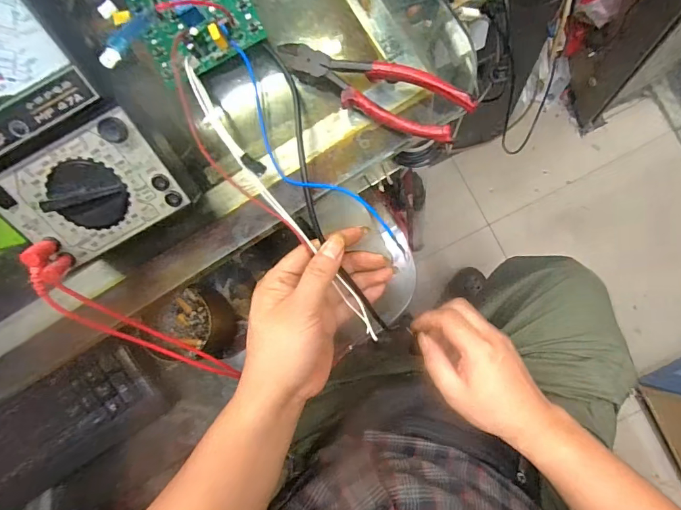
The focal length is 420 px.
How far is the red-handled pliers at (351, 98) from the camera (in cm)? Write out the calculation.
Edge pixels: (277, 46), (472, 111)
Real span across the line of sight ≈ 15.5 cm
Span in the image = √((472 - 277)² + (111 - 46)²) = 206 px
Depth = focal length · real span / span in the image = 420 · 15.5 / 206 = 31.6 cm
